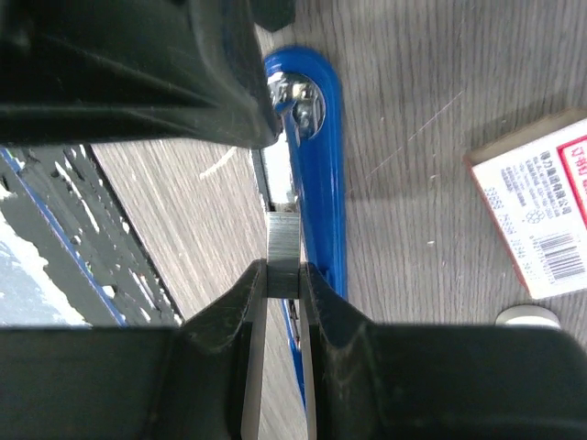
The surface at (376, 34) is more remote from the camera than the surface at (17, 140) by 0.05 m.
For the surface at (534, 280) versus the surface at (360, 284), the deeper object is the surface at (360, 284).
The surface at (393, 71) is at a depth of 0.13 m.
Between the surface at (512, 385) and the surface at (131, 267), the nearer to the camera turns out to be the surface at (512, 385).
